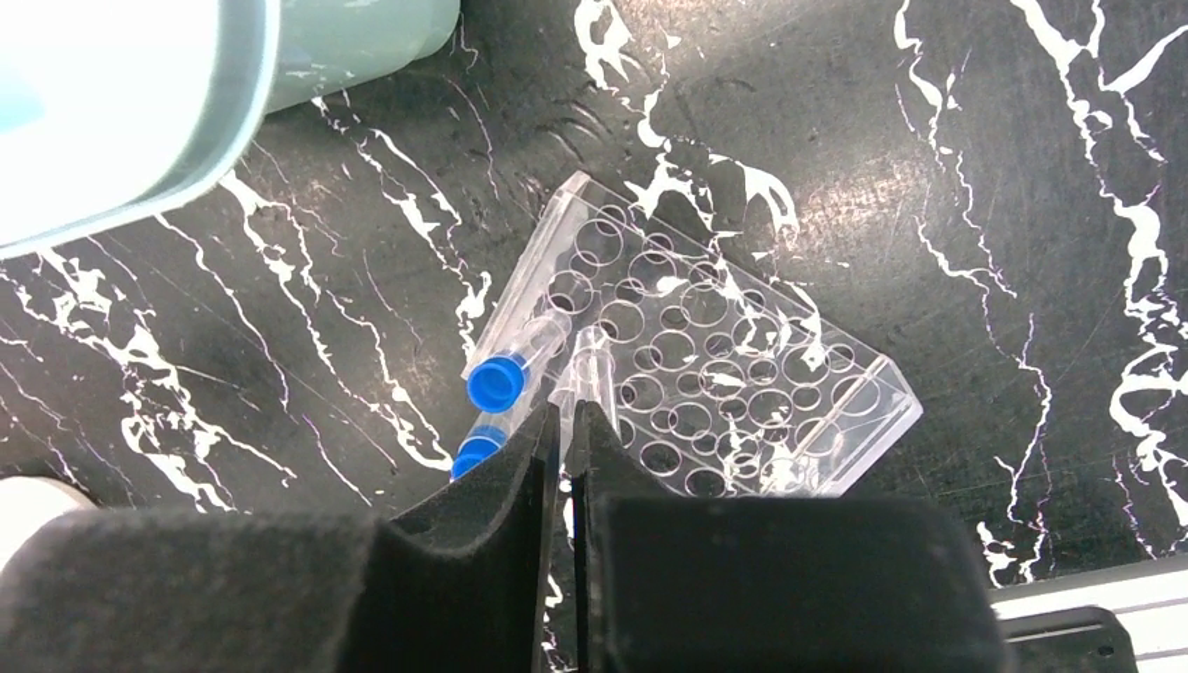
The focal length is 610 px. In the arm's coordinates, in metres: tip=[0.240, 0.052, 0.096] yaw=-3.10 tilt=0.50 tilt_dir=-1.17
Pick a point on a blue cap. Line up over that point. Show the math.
Blue cap: pixel (496, 379)
Spot straight below the gripper: (613, 301)
Error right in the image ≈ -0.020 m
Error up in the image ≈ 0.004 m
Image right, in the arm's axes = (cos(yaw), sin(yaw)) = (cos(-3.10), sin(-3.10)) = (-0.999, -0.042)
Image up, in the arm's axes = (-sin(yaw), cos(yaw)) = (0.042, -0.999)
Move = error right · image right + error up · image up = -0.020 · (-0.999, -0.042) + 0.004 · (0.042, -0.999) = (0.020, -0.003) m
Goal = tip + move = (0.240, 0.052) + (0.020, -0.003) = (0.260, 0.049) m
Distance to move = √(0.020² + (-0.003)²) = 0.02022 m
Lined up already (within 0.02 m)? 0.02022 ≥ 0.02, so no
